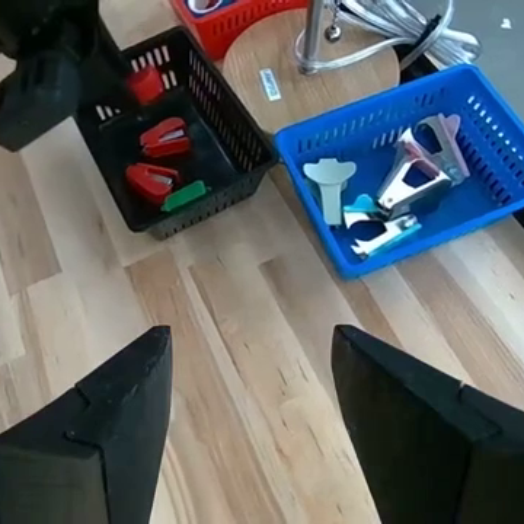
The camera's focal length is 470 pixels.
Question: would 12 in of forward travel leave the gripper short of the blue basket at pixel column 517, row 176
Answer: No

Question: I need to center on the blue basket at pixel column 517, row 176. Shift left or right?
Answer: Right

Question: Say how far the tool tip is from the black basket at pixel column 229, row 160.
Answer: Approximately 11 in

